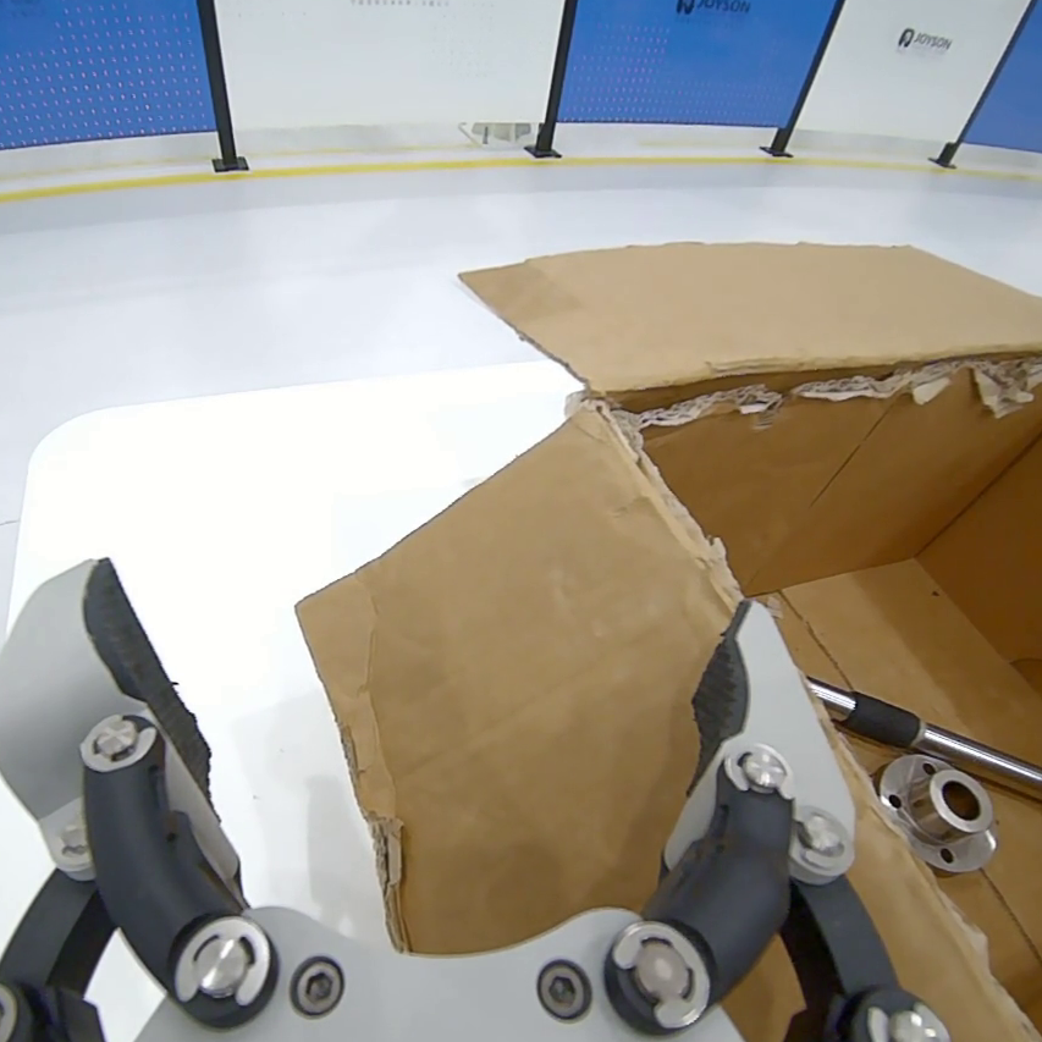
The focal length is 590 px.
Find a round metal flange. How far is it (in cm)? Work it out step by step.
Pixel: (942, 810)
Opposite edges: (905, 756), (983, 868)
Size in pixels = sqrt((983 - 905)^2 + (868 - 756)^2) = 136 px
True size: about 5.7 cm
Depth = focal length * true size / size in pixels = 590 * 5.7 / 136 = 24.7 cm
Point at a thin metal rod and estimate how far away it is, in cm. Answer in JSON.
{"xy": [947, 749], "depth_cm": 27.6}
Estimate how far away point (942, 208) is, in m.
2.773
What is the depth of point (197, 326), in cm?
156.9
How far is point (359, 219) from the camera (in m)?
2.031
